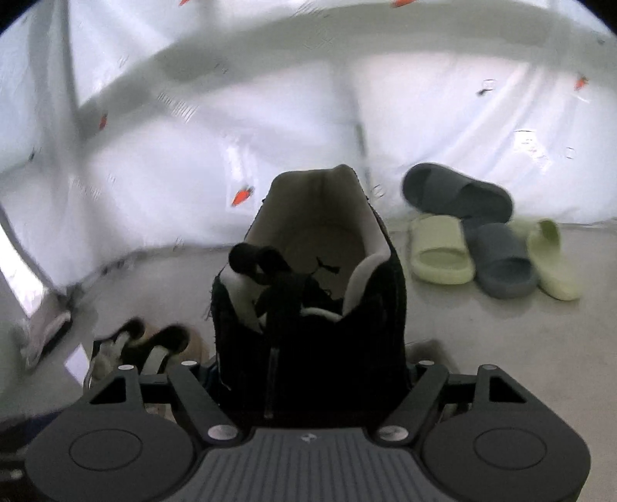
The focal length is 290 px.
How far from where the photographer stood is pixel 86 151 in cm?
63.1

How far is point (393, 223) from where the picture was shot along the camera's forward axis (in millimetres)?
665

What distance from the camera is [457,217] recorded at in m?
0.554

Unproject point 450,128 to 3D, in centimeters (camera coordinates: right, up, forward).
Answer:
(30.3, 32.4, 50.8)

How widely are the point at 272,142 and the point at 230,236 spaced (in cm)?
28.3

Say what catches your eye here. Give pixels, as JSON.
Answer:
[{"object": "black sneaker", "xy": [319, 277]}]

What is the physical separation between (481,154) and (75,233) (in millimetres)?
1157

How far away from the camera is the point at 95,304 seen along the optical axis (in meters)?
0.730

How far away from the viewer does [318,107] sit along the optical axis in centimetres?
52.9

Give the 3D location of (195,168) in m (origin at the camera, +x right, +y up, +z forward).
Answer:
(-0.290, 0.274, 0.643)

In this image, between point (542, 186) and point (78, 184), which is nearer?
point (542, 186)

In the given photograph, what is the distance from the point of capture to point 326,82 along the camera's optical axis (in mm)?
494

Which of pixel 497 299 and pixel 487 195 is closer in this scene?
pixel 497 299

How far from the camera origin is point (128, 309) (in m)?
0.662

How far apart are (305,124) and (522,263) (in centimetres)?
51.6

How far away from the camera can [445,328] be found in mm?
408

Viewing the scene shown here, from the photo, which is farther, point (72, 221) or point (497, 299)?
point (72, 221)

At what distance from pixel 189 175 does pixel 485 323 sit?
0.729 metres
